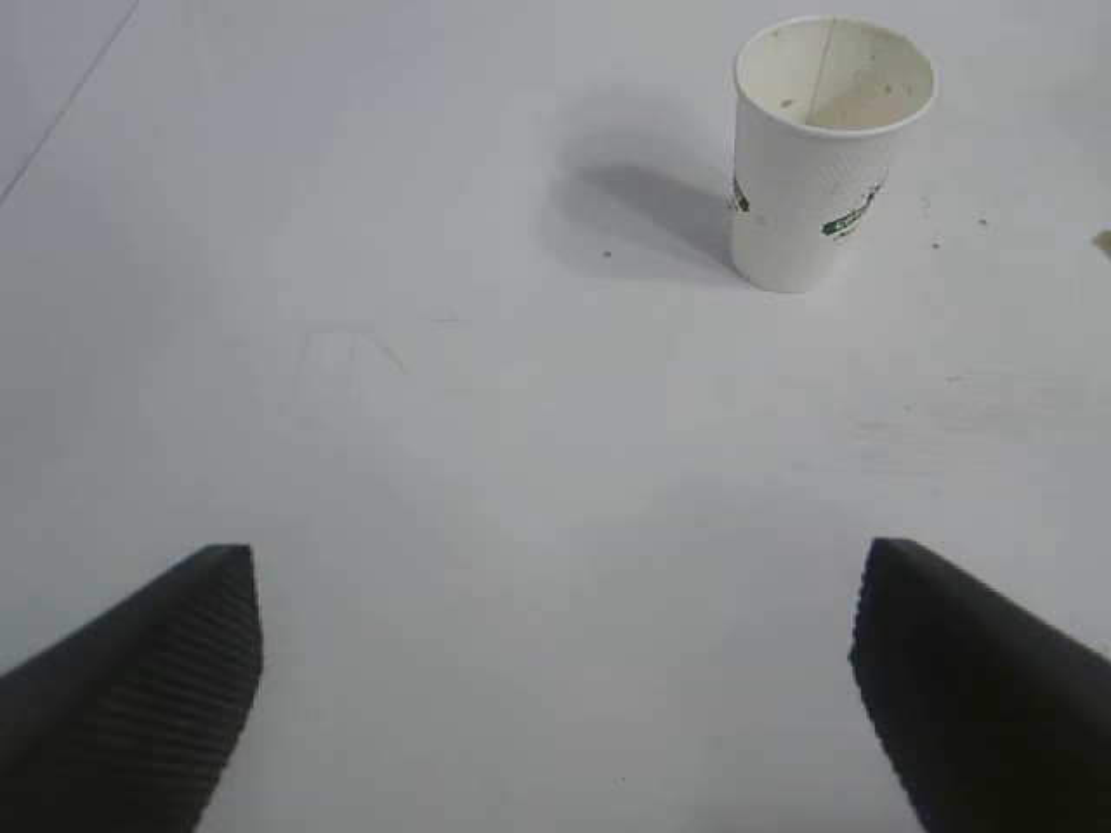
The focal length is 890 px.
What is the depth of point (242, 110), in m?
0.580
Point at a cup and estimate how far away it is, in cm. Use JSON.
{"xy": [830, 87], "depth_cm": 47.0}
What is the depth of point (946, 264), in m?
0.505
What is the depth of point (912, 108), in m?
0.414
